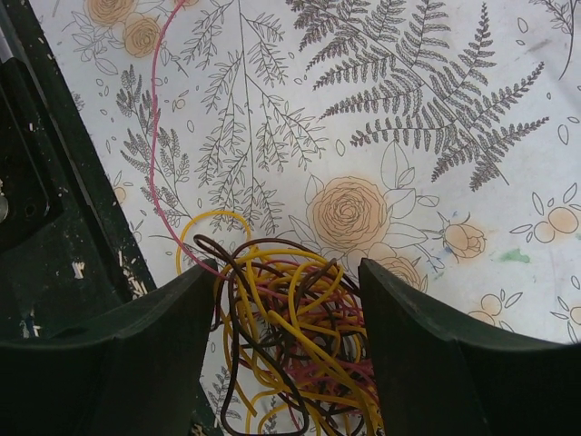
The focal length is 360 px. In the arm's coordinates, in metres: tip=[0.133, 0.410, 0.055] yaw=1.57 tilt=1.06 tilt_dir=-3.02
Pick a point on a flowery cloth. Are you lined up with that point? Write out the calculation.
Flowery cloth: at (402, 133)
Spot straight below the gripper: (300, 270)
Offset right in the picture ≈ 0.053 m
Offset up in the picture ≈ 0.070 m
Picture right, in the arm's axes = (cos(yaw), sin(yaw)) = (cos(1.57), sin(1.57)) = (0.001, 1.000)
Picture up, in the arm's axes = (-sin(yaw), cos(yaw)) = (-1.000, 0.001)
Move = offset right × picture right + offset up × picture up = 0.053 × (0.001, 1.000) + 0.070 × (-1.000, 0.001) = (-0.070, 0.053) m
New position = tip + move = (0.133, 0.410) + (-0.070, 0.053) = (0.063, 0.463) m
Length of the move = √((-0.070)² + 0.053²) = 0.088 m
Lined up (within 0.02 m)? 0.088 ≥ 0.02, so no
